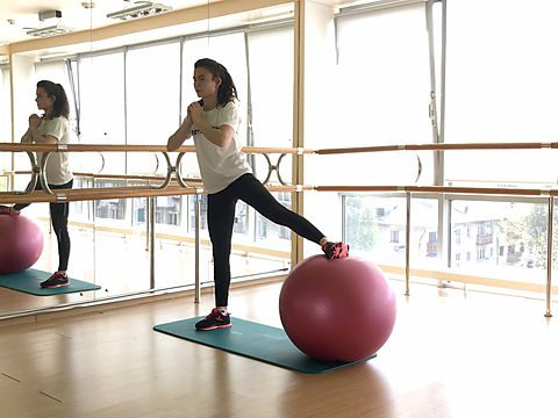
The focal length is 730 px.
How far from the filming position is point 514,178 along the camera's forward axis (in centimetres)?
513

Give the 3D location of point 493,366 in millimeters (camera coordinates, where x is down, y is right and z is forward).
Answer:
(671, 913, 3114)

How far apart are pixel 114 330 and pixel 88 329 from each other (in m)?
0.14

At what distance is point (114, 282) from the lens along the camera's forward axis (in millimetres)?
4398

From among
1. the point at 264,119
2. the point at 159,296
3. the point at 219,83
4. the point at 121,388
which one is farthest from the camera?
the point at 264,119

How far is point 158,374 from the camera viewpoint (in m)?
2.94

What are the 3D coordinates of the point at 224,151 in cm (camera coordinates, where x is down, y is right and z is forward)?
(-27, -26, 345)

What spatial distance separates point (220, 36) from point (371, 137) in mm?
1577

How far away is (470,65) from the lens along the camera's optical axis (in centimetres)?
530

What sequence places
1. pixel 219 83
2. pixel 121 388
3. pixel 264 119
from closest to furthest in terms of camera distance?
1. pixel 121 388
2. pixel 219 83
3. pixel 264 119

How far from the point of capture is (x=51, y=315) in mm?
3961

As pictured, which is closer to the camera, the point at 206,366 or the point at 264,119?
the point at 206,366

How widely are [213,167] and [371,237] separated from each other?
9.24 ft

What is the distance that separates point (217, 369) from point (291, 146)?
2855 millimetres

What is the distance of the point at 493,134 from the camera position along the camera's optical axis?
519 centimetres

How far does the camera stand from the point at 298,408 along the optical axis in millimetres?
2551

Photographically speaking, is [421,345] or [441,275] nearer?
[421,345]

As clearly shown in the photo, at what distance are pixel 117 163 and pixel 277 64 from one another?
1.65m

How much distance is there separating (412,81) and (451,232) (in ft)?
3.92

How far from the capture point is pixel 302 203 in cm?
565

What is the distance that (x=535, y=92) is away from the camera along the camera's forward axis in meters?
4.98

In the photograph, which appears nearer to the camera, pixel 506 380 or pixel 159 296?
pixel 506 380

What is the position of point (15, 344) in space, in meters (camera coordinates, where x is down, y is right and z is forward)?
(0.64, -1.25, 3.40)
